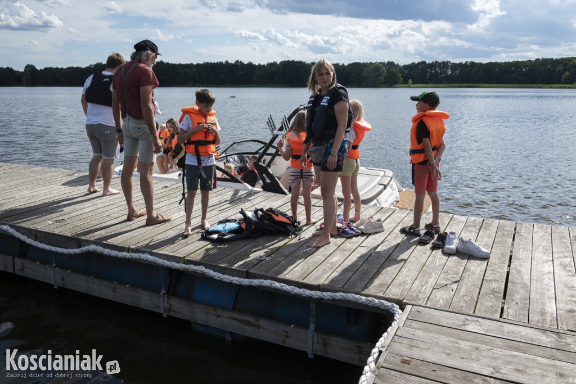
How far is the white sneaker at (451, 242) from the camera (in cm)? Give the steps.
Opposite edges: (452, 231), (449, 254)
Actual span across the view ~ 22.9 cm
Apparent span = sqrt((452 - 449)**2 + (254 - 231)**2) = 23 px
Focal length ~ 430 px
Distance from the camera = focal length * actual span / apparent span = 430 * 22.9 / 23 = 428.1 cm
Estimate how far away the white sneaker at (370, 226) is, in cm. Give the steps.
Opposite edges: (358, 228), (383, 223)
Actual span across the view ~ 27.5 cm
Apparent span = sqrt((383 - 358)**2 + (228 - 223)**2) = 25 px
Distance from the camera = focal length * actual span / apparent span = 430 * 27.5 / 25 = 473.0 cm
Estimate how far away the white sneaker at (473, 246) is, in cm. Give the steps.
Opposite edges: (457, 243), (490, 253)
Actual span across the view ~ 33.8 cm
Apparent span = sqrt((490 - 457)**2 + (253 - 243)**2) = 34 px
Distance from the camera = focal length * actual span / apparent span = 430 * 33.8 / 34 = 427.5 cm
